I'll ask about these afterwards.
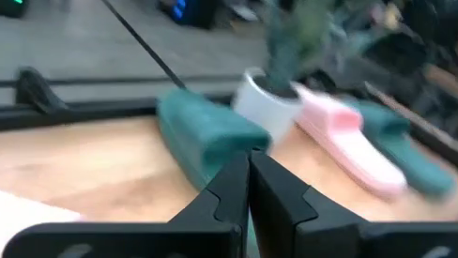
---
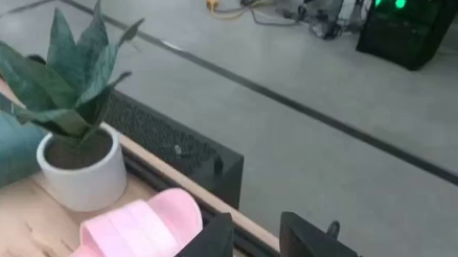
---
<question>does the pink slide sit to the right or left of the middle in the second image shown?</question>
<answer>Left</answer>
